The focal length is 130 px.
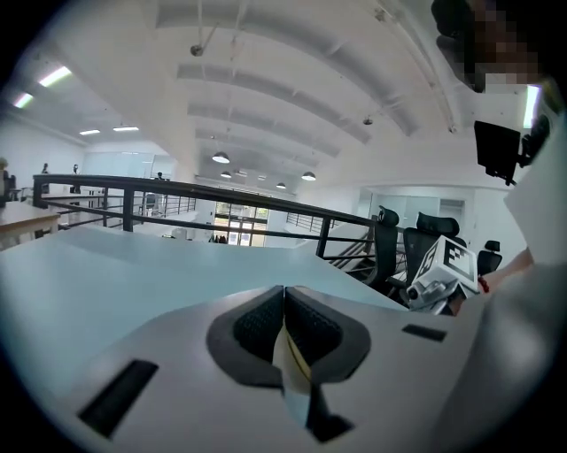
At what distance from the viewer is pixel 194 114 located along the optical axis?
2869mm

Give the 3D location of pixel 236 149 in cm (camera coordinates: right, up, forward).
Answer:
(-191.0, 298.2, 491.6)

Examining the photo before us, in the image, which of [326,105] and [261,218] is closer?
[326,105]

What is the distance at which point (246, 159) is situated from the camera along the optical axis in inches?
220.08

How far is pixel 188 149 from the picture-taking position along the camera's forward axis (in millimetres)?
3875

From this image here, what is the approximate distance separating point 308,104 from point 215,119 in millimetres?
2673

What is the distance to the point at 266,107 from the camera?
291.3 cm

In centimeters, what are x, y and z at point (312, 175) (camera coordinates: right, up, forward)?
(100.0, 162.2, 438.9)

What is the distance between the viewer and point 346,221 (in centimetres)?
108.7

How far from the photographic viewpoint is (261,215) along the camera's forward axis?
767.3 centimetres

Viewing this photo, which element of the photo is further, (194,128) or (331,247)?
(194,128)

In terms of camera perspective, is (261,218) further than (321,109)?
Yes

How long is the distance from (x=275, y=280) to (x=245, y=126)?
4564 millimetres

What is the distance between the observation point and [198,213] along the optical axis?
6.154 meters

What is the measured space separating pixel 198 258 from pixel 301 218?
6513mm

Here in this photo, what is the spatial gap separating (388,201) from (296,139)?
4.137 m

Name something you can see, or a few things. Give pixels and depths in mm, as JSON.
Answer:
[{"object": "black railing", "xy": [177, 191], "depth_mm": 608}]

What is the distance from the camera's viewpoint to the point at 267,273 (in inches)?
15.47
